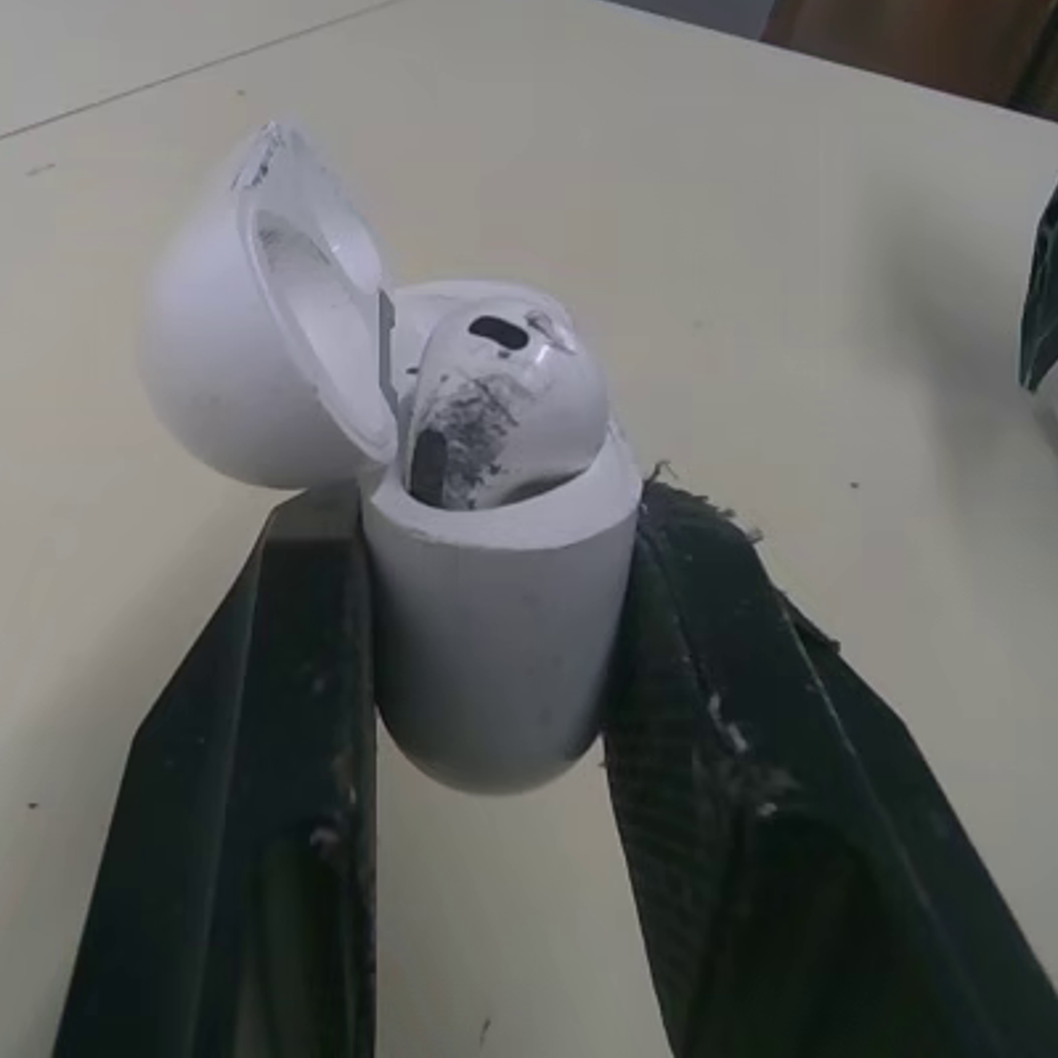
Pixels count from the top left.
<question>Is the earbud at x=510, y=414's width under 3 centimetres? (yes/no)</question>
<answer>yes</answer>
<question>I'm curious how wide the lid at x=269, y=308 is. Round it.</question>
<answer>Maybe 2 centimetres.</answer>
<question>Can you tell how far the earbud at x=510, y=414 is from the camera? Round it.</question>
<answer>That's 7 centimetres.</answer>
